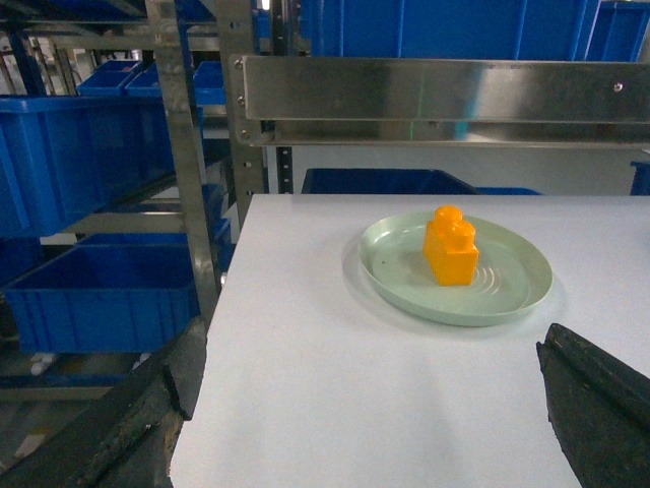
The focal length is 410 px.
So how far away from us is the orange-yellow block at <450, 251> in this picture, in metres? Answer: 0.36
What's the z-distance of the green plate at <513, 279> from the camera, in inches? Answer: 15
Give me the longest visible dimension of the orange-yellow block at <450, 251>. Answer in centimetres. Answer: 7
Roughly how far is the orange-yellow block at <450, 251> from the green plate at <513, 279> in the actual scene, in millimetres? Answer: 77
